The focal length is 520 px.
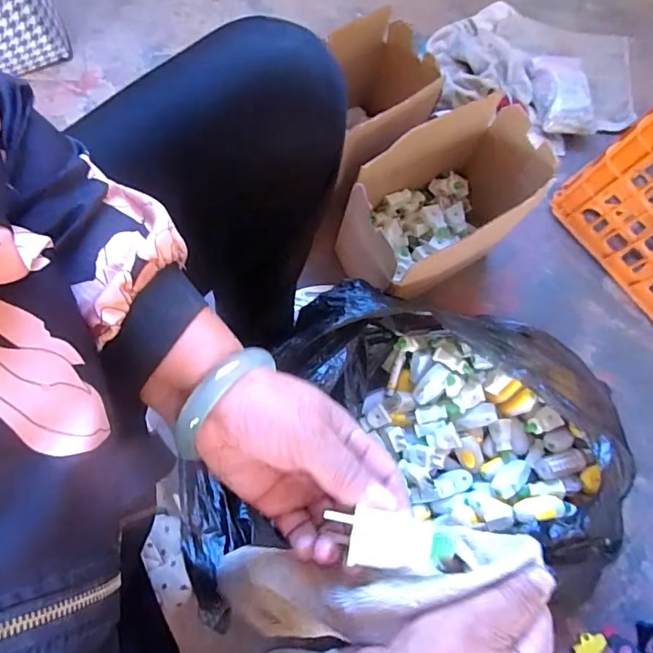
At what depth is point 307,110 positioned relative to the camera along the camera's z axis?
40.8 centimetres

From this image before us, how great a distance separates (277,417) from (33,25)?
85.4 cm

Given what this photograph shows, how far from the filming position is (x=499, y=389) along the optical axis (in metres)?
0.709

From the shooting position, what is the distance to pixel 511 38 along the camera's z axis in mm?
925

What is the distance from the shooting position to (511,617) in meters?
0.262

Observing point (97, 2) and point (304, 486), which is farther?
point (97, 2)

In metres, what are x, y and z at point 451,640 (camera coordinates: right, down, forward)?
(0.058, 0.149, 0.251)

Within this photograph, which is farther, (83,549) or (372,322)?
(372,322)

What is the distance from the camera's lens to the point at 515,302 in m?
0.847

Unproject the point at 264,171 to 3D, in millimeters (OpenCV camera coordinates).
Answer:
(-54, -130, 429)

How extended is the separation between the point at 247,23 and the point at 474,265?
0.564 meters

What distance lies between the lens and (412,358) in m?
0.732

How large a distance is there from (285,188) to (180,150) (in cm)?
9.2

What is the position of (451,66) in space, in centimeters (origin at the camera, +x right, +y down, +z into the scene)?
(20.2, -42.8, 86.9)

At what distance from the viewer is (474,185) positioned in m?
0.832

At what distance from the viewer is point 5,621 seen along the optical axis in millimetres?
165

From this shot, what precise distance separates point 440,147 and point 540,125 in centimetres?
27.9

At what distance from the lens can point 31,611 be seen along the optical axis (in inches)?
6.77

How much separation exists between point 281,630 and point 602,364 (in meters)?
0.679

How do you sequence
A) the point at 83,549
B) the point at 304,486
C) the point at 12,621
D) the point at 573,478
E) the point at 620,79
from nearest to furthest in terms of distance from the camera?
1. the point at 12,621
2. the point at 83,549
3. the point at 304,486
4. the point at 573,478
5. the point at 620,79

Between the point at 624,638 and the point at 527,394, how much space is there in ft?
1.209

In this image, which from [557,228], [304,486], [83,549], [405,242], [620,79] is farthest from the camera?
[620,79]

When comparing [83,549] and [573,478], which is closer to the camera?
[83,549]
